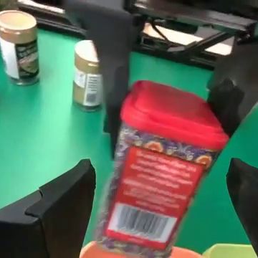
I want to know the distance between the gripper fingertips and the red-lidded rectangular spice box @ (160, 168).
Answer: 0.009 m
